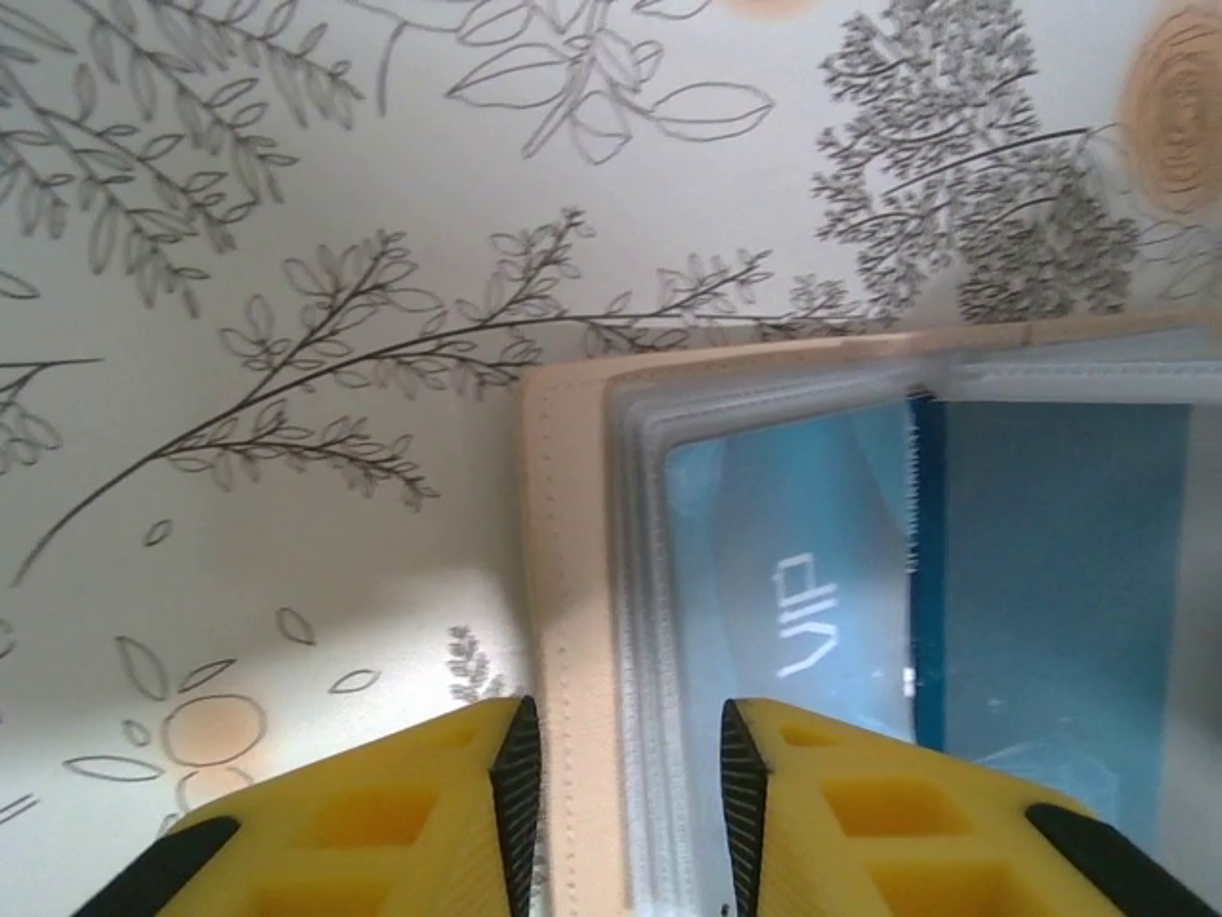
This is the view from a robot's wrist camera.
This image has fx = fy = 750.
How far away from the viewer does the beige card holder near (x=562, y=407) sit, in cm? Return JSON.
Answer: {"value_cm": 10.9}
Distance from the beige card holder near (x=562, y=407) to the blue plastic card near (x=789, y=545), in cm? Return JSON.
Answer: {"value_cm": 4.3}
